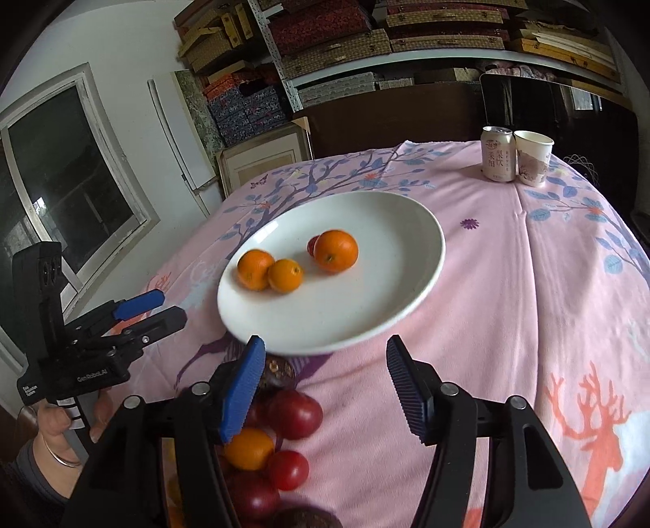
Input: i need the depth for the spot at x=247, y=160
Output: Looks like 130.2 centimetres.
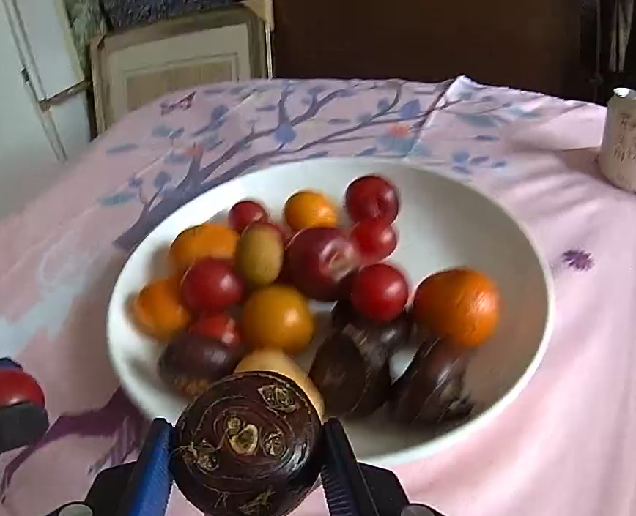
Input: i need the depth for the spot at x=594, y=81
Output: Looks like 89.8 centimetres.
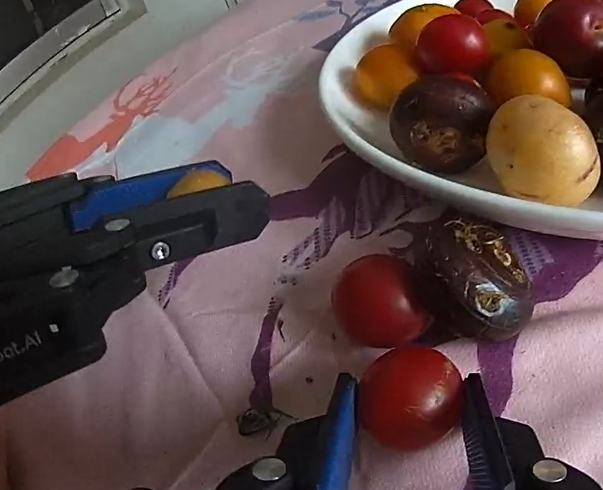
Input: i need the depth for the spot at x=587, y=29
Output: Looks like 14.2 centimetres.
